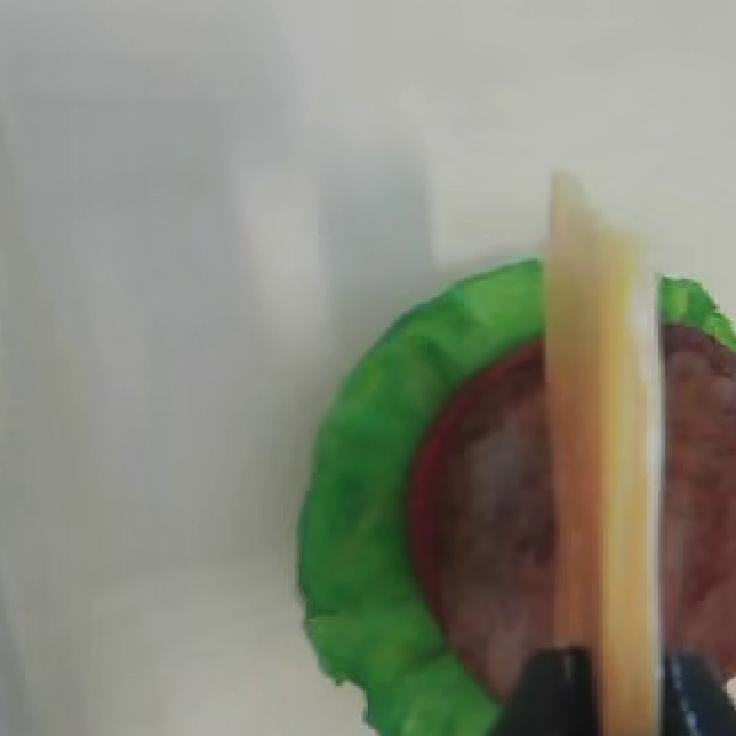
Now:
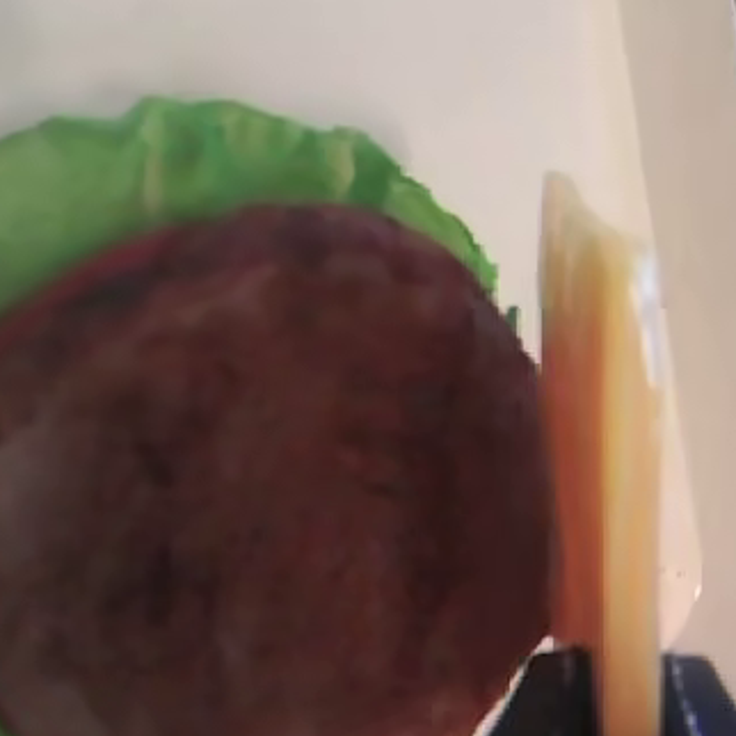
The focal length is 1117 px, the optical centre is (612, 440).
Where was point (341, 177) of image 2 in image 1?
[677, 309]
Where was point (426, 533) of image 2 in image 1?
[703, 544]
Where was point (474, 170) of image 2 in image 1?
out of view
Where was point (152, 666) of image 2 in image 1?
[534, 590]
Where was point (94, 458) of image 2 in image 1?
[529, 454]
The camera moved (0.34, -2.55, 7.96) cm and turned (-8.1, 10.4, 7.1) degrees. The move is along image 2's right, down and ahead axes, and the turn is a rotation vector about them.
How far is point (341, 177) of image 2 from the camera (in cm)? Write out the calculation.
In image 1: (677, 309)
Lens distortion: small
With the camera's turn undone = (677, 309) rotated by (8.1, -10.4, -7.1) degrees = (445, 149)
Disparity in x = 445 − 341 = 104 px
Pixels from centre = 445 − 612 = -167 px
Depth = (focal length × move right − pixels from centre × move ahead) / disparity = (1117 × 0.34 − (-167) × 7.96) / 104 = (379.78 − (-1329.32)) / 104 = 1709.1 / 104 = 16.4 cm
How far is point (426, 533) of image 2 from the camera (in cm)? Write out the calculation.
In image 1: (703, 544)
Lens distortion: small
With the camera's turn undone = (703, 544) rotated by (8.1, -10.4, -7.1) degrees = (502, 386)
Disparity in y = 386 − 533 = -147 px
Pixels from centre = 386 − 440 = -54 px
Depth = (focal length × move down − pixels from centre × move ahead) / disparity = (1117 × (-2.55) − (-54) × 7.96) / (-147) = (-2848.35 − (-429.84)) / (-147) = -2418.51 / (-147) = 16.5 cm
